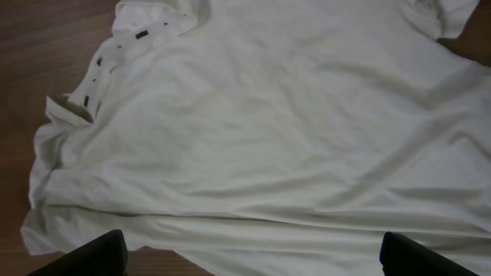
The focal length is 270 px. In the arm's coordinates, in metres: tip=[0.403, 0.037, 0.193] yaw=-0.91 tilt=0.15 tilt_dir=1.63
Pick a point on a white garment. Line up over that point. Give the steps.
White garment: at (286, 131)
Going straight down, the gripper lands at: (283, 115)
Offset right in the picture ≈ 0.004 m
Offset up in the picture ≈ -0.018 m
Picture right, in the arm's axes = (cos(yaw), sin(yaw)) = (cos(-0.91), sin(-0.91)) = (0.614, -0.790)
Picture up, in the arm's axes = (-sin(yaw), cos(yaw)) = (0.790, 0.614)
Move = offset right * picture right + offset up * picture up = 0.004 * (0.614, -0.790) + (-0.018) * (0.790, 0.614) = (-0.012, -0.014) m
Goal = tip + move = (0.403, 0.037) + (-0.012, -0.014) = (0.391, 0.023) m
Length of the move = sqrt((-0.012)^2 + (-0.014)^2) = 0.018 m
Lined up before the move (within 0.02 m)? 0.018 < 0.02, so yes
